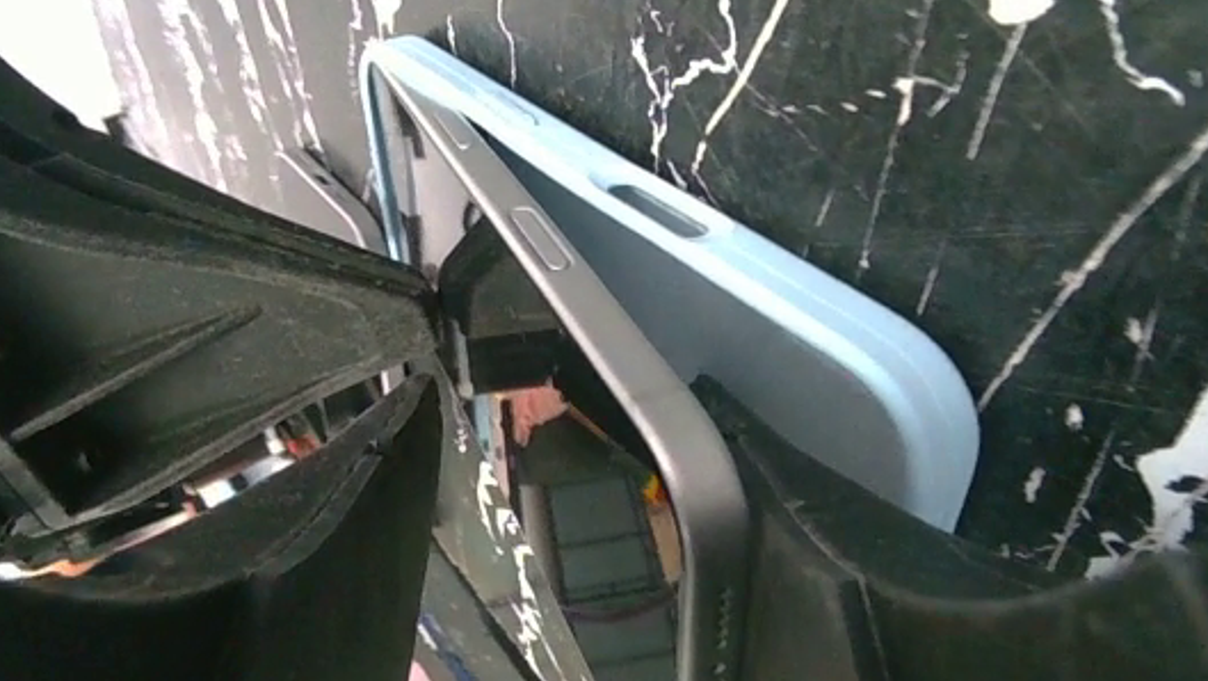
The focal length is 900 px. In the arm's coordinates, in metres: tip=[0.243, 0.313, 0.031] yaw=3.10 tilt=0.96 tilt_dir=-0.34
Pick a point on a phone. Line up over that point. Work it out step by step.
Phone: at (537, 332)
Where the gripper would land: (670, 344)
Offset right in the image ~ -0.030 m
Offset up in the image ~ -0.012 m
Image right, in the arm's axes = (cos(yaw), sin(yaw)) = (cos(3.10), sin(3.10)) = (-0.999, 0.042)
Image up, in the arm's axes = (-sin(yaw), cos(yaw)) = (-0.042, -0.999)
Move = offset right * image right + offset up * image up = -0.030 * (-0.999, 0.042) + (-0.012) * (-0.042, -0.999) = (0.030, 0.011) m
New position = tip + move = (0.243, 0.313) + (0.030, 0.011) = (0.273, 0.324) m
Length of the move = sqrt(0.030**2 + 0.011**2) = 0.032 m
Lined up already (within 0.02 m)? 0.032 >= 0.02, so no
